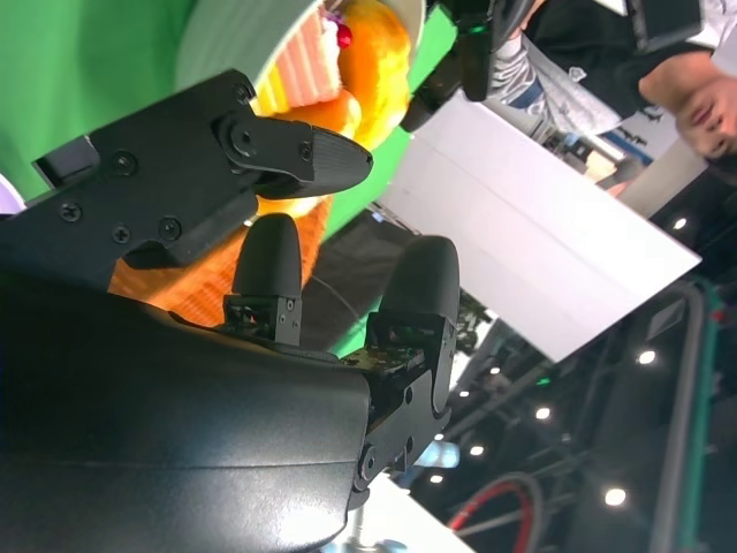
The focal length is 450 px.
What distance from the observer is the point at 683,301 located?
3.886 meters

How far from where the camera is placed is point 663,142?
13.478 feet

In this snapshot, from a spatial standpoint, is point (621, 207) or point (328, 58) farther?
point (621, 207)

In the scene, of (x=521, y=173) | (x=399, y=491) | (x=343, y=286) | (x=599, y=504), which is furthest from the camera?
(x=599, y=504)

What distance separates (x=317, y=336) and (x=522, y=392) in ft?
14.728

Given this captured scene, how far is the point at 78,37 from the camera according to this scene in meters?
0.228

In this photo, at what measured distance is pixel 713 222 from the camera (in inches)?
168.22

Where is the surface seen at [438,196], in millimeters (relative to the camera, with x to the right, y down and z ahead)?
(376, -466, 2646)

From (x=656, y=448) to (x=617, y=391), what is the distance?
874 mm

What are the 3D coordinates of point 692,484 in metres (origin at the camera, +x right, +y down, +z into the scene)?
(1.852, 1.217, 2.579)

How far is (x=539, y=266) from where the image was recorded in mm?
2541

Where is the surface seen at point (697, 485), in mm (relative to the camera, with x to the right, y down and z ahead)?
(1877, 1223, 2577)

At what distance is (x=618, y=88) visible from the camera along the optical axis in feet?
3.102

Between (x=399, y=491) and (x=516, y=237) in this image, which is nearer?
(x=399, y=491)

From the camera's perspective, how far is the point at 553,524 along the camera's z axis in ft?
11.901

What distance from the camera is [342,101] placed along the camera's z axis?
0.292m

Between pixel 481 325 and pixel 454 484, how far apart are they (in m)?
1.754

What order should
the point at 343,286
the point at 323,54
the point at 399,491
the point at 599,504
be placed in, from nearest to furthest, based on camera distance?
the point at 323,54 < the point at 343,286 < the point at 399,491 < the point at 599,504

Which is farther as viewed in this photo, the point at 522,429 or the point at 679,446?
the point at 522,429

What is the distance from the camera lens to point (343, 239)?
127.1 cm

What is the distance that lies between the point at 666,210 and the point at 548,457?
278.8 cm

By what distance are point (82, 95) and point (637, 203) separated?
5337 mm

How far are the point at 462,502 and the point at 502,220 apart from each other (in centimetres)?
347.8
